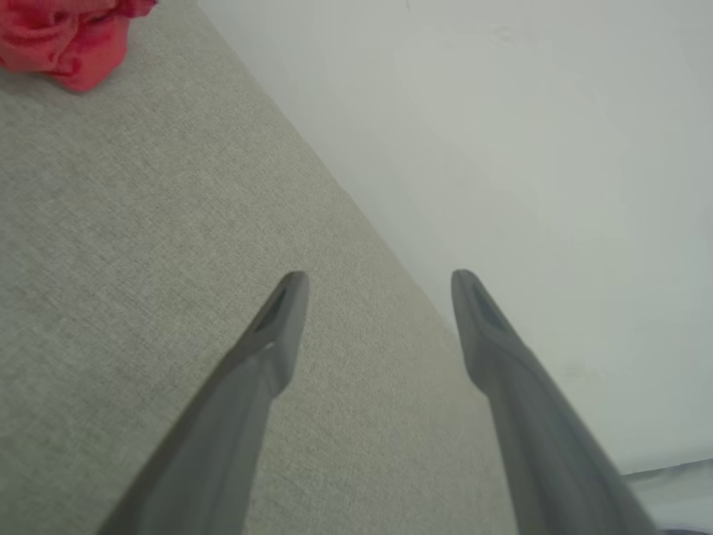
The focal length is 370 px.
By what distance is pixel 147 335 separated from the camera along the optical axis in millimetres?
184

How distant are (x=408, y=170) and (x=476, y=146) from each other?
4.70 inches

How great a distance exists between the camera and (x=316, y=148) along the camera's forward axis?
625mm

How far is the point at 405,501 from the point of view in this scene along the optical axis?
279 mm

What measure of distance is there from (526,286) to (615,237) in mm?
185

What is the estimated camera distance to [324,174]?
0.41 metres

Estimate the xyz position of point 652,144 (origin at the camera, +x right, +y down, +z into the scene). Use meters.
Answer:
(0.472, -0.197, 0.522)

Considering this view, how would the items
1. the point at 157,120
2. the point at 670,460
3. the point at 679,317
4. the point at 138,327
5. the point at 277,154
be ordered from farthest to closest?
the point at 670,460 → the point at 679,317 → the point at 277,154 → the point at 157,120 → the point at 138,327

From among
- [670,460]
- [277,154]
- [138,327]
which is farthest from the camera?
[670,460]

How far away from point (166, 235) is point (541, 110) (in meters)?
0.55

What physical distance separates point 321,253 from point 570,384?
830mm

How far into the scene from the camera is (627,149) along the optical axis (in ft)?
1.75

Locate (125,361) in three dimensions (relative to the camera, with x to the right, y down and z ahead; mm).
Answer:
(-103, 42, 172)

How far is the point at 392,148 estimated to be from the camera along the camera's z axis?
1.972 ft

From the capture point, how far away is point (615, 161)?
548mm

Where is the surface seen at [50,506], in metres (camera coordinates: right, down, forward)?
(-0.109, 0.086, 0.136)

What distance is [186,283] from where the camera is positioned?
0.21 meters

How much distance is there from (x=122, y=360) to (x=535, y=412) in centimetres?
17.4

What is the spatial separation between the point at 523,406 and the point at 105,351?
0.568ft

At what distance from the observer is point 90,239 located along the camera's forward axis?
0.589ft

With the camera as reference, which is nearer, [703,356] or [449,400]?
[449,400]

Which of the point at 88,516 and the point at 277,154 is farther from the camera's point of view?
the point at 277,154

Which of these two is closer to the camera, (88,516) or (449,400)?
(88,516)
